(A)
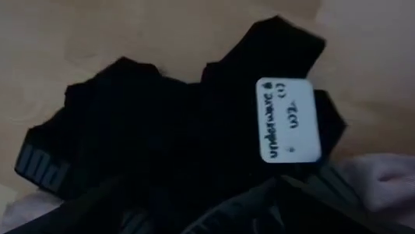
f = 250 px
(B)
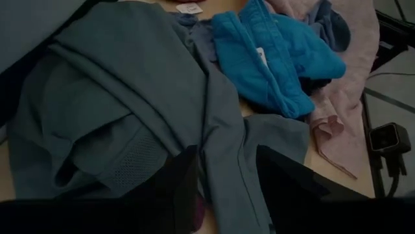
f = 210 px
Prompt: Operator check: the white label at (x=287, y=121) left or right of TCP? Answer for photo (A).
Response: Right

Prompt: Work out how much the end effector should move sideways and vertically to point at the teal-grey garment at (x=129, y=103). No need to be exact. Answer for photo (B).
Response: Left: 8 centimetres and up: 1 centimetre

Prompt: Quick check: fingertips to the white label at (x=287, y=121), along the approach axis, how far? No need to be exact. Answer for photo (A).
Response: Around 4 centimetres

